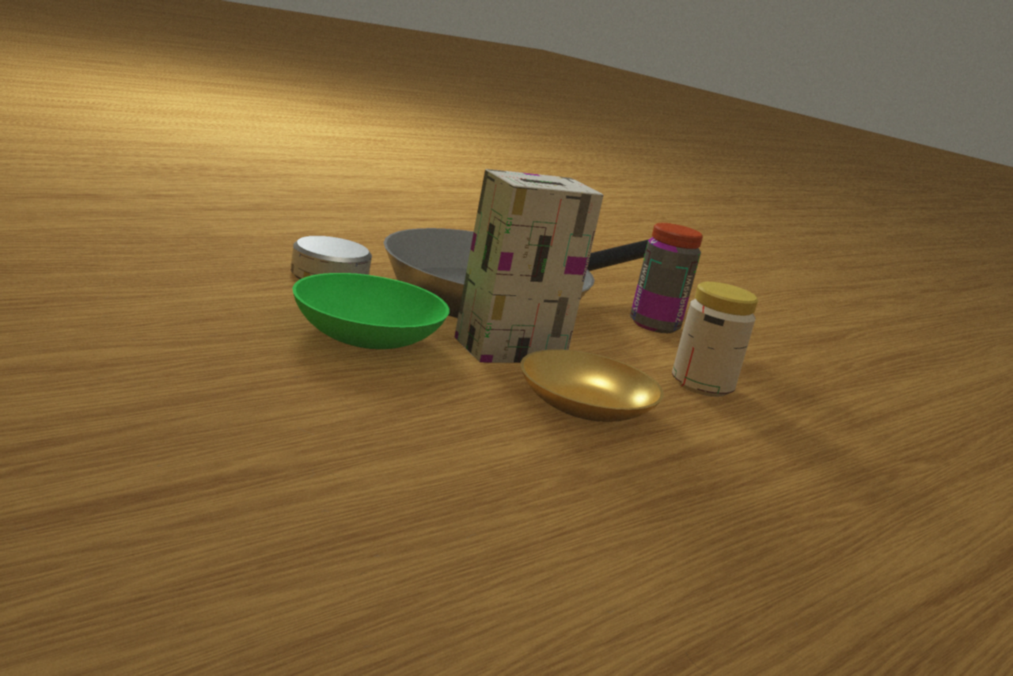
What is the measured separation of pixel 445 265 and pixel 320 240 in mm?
171

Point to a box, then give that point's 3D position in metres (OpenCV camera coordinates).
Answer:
(526, 264), at (0.018, -0.067, 0.894)

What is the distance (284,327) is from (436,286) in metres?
0.172

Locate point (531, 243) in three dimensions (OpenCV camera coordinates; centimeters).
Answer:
(2.3, -8.6, 88.8)

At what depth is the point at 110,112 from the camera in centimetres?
171.8

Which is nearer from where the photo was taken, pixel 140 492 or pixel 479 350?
pixel 140 492

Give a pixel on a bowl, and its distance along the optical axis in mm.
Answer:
[590,385], 898 mm

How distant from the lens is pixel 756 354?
1104 millimetres

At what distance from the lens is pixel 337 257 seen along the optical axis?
102.6 centimetres

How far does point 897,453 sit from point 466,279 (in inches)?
17.06

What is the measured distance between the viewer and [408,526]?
620 mm

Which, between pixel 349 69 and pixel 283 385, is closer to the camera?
pixel 283 385

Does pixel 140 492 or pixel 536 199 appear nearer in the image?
pixel 140 492

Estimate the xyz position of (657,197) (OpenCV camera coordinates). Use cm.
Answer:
(30.5, -28.4, 197.4)

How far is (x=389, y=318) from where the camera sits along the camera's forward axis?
961 mm

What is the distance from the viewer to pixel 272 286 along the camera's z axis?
100.5 cm

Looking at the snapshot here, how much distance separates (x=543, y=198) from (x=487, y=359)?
16.0 centimetres

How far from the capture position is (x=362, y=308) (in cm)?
96.5

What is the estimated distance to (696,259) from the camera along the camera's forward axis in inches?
42.81
